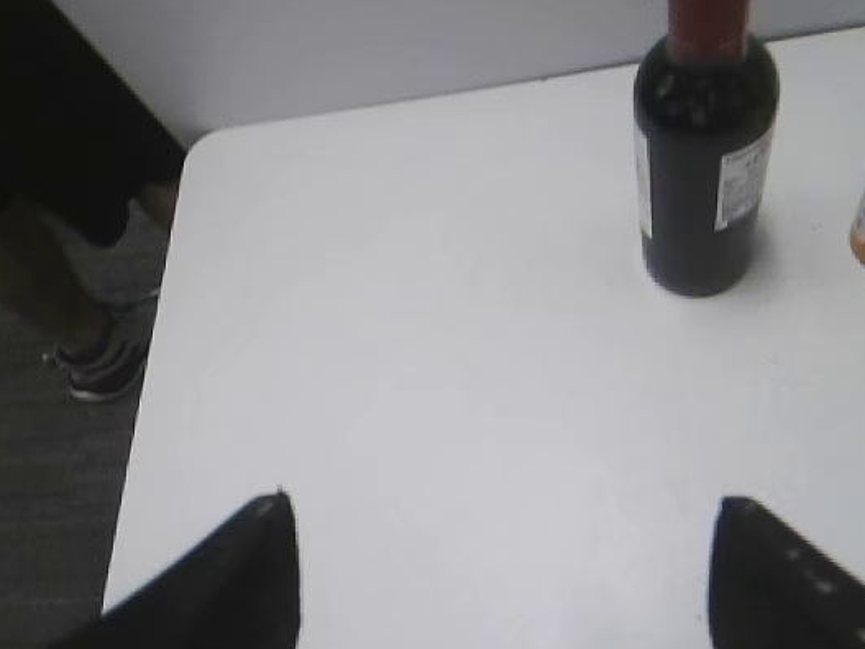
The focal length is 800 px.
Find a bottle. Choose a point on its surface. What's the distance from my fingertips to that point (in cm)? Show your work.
Where the fingertips would meet: at (502, 559), depth: about 12.0 cm
Bottle: at (706, 81), depth: about 32.7 cm
Ahead = object depth - fingertip depth = 32.7 - 12.0 = 20.7 cm
Right of the fingertips: about 8.6 cm
Down from the fingertips: about -13.7 cm
Straight-line distance = sqrt(ahead^2 + right^2 + down^2) = sqrt(20.7^2 + 8.6^2 + (-13.7)^2) = 26.3 cm
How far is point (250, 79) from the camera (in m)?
0.574
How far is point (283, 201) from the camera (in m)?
0.571
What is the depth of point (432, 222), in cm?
53.4
